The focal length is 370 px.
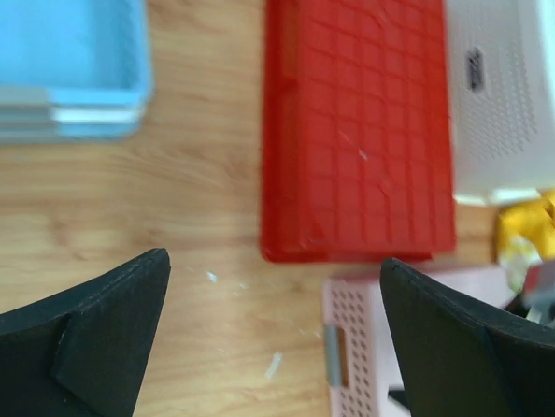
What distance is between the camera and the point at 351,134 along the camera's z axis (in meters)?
0.453

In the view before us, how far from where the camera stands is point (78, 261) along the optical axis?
366mm

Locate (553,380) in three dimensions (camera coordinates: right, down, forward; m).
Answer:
(0.043, 0.027, 0.056)

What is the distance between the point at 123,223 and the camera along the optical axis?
0.391 m

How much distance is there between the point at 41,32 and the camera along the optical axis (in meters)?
0.376

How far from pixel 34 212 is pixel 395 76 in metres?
0.466

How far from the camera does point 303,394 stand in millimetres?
461

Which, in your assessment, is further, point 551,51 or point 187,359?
point 551,51

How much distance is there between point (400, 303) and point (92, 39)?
1.392 ft

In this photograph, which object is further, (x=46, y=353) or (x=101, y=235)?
(x=101, y=235)

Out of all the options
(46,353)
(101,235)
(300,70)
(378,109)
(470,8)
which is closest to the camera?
(46,353)

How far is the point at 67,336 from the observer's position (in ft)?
0.256

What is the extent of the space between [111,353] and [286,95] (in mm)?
391

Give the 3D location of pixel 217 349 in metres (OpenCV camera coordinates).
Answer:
(-0.070, 0.164, 0.419)

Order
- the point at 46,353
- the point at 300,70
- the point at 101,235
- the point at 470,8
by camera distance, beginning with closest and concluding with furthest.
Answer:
the point at 46,353 < the point at 101,235 < the point at 300,70 < the point at 470,8

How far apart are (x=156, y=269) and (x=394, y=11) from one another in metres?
0.526

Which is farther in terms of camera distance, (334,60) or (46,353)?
(334,60)

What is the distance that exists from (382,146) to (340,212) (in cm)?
11.5

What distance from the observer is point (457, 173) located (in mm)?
587

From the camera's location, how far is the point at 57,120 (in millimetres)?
269

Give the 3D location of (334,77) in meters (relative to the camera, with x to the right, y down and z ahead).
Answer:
(0.071, -0.161, 0.451)

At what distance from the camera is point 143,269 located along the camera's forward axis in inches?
4.82

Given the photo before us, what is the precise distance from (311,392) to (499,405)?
0.446m
